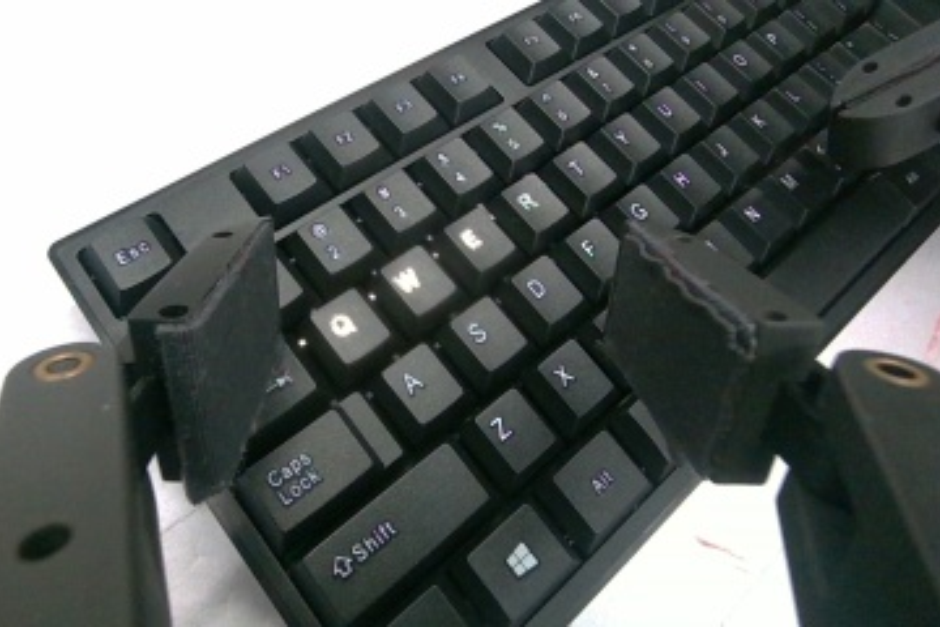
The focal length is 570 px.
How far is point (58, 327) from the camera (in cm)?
13.3
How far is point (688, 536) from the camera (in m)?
0.133
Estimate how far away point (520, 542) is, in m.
0.110
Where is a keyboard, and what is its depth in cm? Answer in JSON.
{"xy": [463, 479], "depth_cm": 11.2}
